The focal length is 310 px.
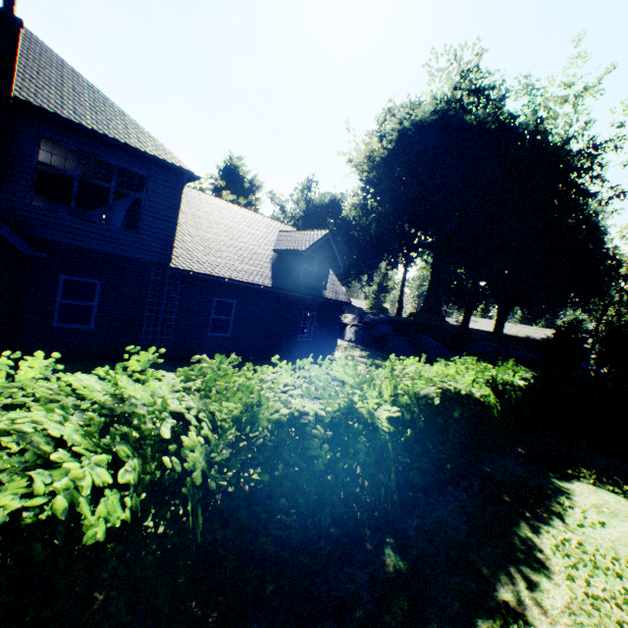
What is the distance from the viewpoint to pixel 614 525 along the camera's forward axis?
633cm

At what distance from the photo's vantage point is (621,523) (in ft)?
21.2

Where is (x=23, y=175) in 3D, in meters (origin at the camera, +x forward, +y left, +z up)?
(8.59, 7.96, 3.80)

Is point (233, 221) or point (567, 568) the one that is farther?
point (233, 221)

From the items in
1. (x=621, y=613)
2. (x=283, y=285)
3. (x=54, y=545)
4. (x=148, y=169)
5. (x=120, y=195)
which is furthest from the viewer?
(x=120, y=195)

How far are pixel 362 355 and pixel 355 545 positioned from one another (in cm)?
1809

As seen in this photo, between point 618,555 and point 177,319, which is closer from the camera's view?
point 618,555

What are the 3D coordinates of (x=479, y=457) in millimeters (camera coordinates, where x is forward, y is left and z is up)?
(8219, -4328, -3763)

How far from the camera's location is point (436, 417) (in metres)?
6.17

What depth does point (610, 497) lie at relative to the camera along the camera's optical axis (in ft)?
24.8

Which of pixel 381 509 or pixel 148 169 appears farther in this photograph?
pixel 148 169

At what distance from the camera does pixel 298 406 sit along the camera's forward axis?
329 cm

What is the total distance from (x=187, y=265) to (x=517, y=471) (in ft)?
40.2

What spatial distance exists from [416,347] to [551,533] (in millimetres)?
20703

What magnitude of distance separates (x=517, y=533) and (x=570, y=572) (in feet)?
2.61

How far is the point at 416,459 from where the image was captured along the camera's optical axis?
229 inches

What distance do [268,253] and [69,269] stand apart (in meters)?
8.85

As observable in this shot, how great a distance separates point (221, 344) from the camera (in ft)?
44.5

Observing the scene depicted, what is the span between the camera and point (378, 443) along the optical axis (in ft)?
15.6

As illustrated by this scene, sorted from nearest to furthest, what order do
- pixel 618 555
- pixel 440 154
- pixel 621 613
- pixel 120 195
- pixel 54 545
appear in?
pixel 54 545 → pixel 621 613 → pixel 618 555 → pixel 120 195 → pixel 440 154

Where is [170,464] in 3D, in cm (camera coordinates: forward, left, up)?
(222, 102, -107)

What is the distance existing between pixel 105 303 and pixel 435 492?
1091 centimetres

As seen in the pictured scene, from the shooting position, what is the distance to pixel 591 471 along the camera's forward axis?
891cm
